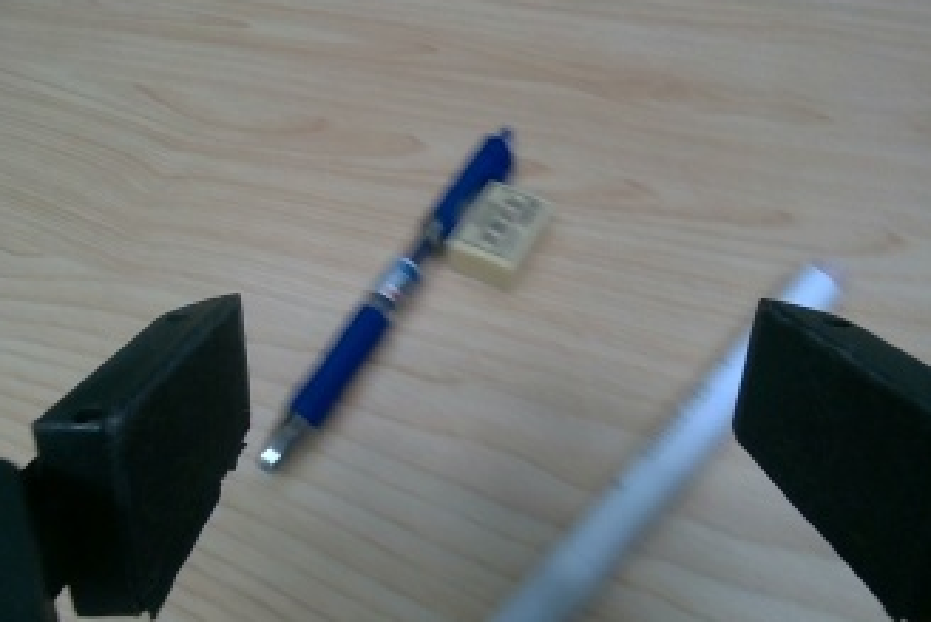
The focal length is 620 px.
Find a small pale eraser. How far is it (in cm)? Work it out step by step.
Location: (503, 222)
Edge pixels: (472, 276), (521, 192)
Size in pixels = √((521 - 472)² + (276 - 192)²) = 97 px
Real size ≈ 3.3 cm
Depth = focal length · real size / size in pixels = 620 · 3.3 / 97 = 21.1 cm
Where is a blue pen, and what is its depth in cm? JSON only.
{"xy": [319, 393], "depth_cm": 16.8}
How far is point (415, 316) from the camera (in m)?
0.192
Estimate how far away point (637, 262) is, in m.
0.199
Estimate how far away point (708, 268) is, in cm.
19.6
